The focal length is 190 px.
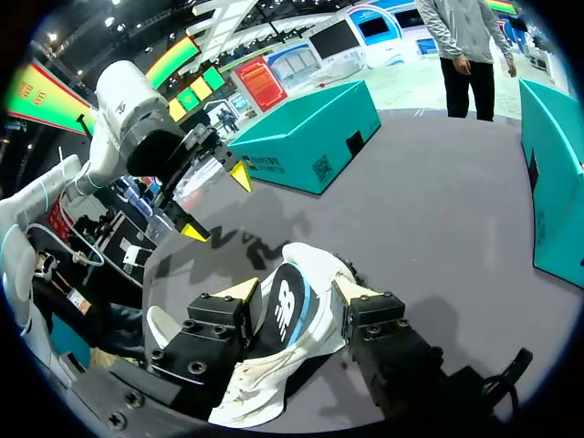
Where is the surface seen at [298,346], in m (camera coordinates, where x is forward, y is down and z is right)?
(0.122, 0.105, 0.002)

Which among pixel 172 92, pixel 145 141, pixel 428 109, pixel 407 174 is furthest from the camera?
pixel 172 92

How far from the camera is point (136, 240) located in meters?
1.752

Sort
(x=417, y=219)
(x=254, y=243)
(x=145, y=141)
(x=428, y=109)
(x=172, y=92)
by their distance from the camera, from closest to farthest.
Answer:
(x=145, y=141) < (x=417, y=219) < (x=254, y=243) < (x=428, y=109) < (x=172, y=92)

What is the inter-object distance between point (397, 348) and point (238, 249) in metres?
0.390

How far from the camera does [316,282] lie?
14.3cm

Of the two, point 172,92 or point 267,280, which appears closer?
point 267,280

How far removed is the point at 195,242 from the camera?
546 millimetres

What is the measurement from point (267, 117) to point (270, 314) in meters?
0.647

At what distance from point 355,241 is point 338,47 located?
7313 mm

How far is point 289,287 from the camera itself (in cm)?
16.2

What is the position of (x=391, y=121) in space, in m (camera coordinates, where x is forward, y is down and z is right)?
(0.456, -0.248, 0.268)

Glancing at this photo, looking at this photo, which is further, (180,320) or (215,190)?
(215,190)

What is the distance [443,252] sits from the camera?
0.182 meters

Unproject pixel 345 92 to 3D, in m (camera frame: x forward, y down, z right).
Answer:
(0.362, -0.260, 0.108)

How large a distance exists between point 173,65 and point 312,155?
766.3 cm

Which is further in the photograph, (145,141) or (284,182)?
(284,182)

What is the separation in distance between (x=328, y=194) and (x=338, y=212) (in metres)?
0.058

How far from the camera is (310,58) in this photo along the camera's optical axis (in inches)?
227.04

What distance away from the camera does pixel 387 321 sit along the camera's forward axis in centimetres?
6.4

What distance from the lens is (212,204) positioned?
0.692m

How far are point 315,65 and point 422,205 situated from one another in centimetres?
796.8

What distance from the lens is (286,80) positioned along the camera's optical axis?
603.1 cm
